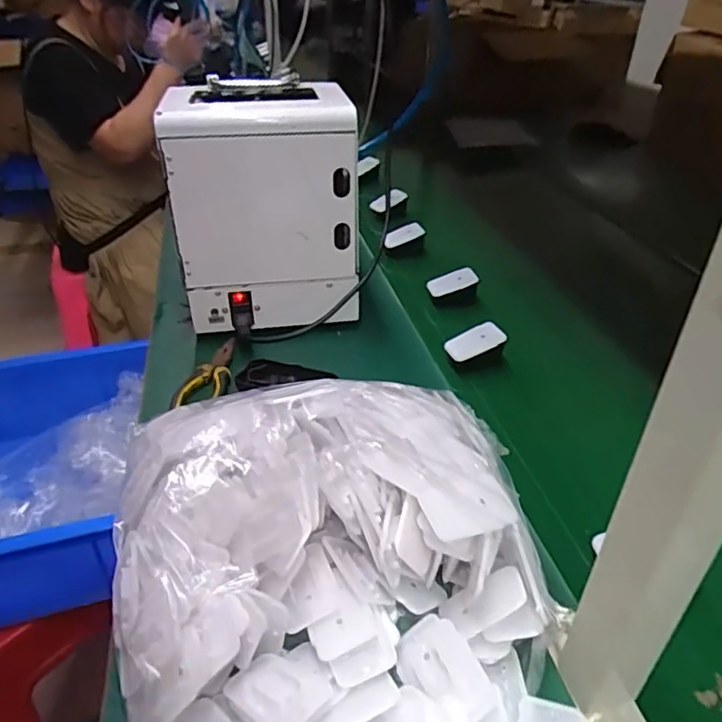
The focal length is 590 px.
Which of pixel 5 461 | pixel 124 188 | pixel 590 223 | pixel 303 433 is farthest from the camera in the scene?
pixel 590 223

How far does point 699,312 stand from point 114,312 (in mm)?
1554

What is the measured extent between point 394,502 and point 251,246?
384 millimetres

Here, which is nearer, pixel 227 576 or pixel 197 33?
pixel 227 576

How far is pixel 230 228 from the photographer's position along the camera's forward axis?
2.272ft

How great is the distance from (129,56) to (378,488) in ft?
4.451

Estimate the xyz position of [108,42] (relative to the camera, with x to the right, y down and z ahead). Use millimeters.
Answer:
(-593, -749, 1392)

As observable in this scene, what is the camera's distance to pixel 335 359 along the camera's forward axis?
0.724 metres

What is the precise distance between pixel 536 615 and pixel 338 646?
0.136 metres

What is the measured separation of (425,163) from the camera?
180.5 centimetres

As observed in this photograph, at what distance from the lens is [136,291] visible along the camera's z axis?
153.0cm

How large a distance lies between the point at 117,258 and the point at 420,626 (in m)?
1.304

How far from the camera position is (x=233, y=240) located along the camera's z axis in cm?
70.1

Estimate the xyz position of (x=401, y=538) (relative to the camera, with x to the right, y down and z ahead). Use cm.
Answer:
(3.0, 13.1, 43.6)

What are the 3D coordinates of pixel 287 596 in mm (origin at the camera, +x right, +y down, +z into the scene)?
(-53, 171, 430)

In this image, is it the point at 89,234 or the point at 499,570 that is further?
the point at 89,234

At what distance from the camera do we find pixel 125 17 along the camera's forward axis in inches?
49.71

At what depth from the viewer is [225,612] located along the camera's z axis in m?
0.400

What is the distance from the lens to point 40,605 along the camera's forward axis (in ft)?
2.325

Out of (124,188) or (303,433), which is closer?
(303,433)

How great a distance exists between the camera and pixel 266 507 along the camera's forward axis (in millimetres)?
436

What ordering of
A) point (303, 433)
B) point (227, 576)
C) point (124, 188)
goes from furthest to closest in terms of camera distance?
point (124, 188)
point (303, 433)
point (227, 576)

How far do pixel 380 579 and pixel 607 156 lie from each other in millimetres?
1494
